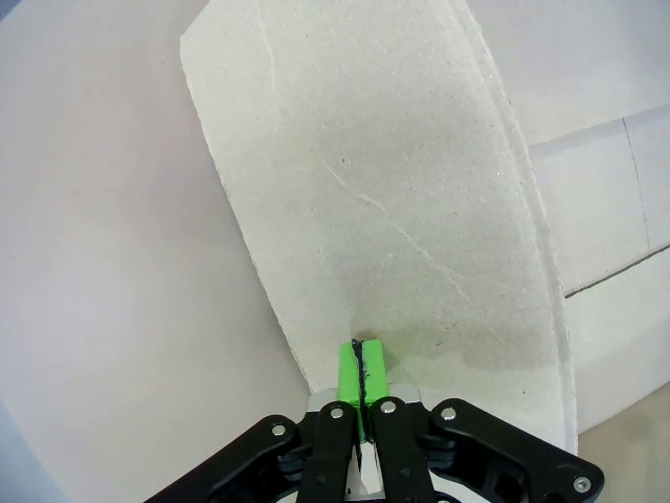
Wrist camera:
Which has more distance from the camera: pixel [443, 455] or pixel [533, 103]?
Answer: pixel [533, 103]
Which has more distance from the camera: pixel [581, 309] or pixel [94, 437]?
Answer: pixel [94, 437]
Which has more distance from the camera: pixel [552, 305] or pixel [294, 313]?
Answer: pixel [294, 313]
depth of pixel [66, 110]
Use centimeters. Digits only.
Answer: 21
